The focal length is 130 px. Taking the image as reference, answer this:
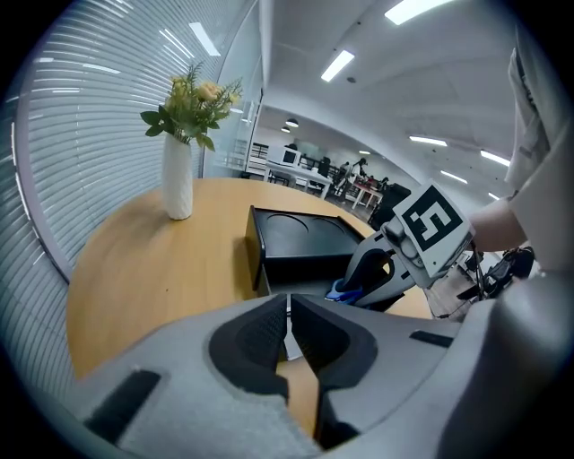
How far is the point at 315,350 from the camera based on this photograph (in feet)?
0.23

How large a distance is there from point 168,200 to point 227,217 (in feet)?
0.53

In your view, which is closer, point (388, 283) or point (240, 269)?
point (388, 283)

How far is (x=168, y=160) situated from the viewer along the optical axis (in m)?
0.21

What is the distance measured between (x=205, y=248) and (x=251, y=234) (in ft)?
0.34

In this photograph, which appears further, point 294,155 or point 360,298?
point 294,155

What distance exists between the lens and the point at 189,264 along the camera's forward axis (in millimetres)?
207

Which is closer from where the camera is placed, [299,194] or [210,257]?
[210,257]

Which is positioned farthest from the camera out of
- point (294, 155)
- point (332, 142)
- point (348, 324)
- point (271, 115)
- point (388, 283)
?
point (332, 142)

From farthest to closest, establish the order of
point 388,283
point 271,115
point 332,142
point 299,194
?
point 332,142, point 271,115, point 299,194, point 388,283

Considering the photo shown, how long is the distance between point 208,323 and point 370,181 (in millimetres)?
5825

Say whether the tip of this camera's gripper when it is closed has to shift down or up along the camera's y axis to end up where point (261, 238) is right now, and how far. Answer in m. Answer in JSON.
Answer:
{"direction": "up", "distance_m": 0.040}

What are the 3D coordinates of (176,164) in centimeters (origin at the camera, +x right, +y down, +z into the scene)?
(-22.7, -13.4, 21.9)

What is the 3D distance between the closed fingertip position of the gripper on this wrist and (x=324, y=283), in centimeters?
13.9

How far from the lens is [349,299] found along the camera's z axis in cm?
19.0

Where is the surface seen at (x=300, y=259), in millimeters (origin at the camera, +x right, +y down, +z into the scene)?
(21, 46, 202)

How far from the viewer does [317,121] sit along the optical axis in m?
3.41

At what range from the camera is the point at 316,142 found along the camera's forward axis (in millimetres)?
4241

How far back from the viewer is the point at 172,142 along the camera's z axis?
194mm

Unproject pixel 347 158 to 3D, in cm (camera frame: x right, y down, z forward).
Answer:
(231.5, -270.6, 453.9)

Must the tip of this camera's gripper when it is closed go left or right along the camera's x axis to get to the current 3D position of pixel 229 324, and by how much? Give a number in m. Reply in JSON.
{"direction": "left", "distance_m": 0.040}

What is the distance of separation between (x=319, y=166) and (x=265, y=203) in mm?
3909

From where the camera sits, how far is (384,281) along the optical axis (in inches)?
6.14

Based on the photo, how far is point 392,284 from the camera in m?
0.14

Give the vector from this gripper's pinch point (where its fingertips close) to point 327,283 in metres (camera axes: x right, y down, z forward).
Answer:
(0.067, 0.045, 0.120)

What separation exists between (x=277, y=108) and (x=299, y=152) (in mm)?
2629

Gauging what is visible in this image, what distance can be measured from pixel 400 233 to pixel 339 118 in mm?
4911
